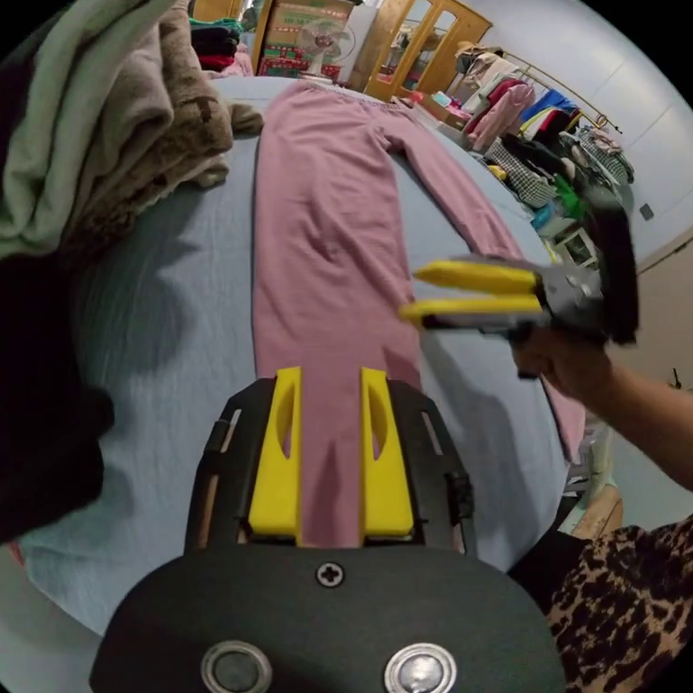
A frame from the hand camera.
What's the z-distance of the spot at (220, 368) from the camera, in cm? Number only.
21
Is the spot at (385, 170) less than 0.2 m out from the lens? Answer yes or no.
no
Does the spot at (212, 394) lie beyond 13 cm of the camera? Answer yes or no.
yes
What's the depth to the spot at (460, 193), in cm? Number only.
47
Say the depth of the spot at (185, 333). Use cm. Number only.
21
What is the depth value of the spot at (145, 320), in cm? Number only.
20
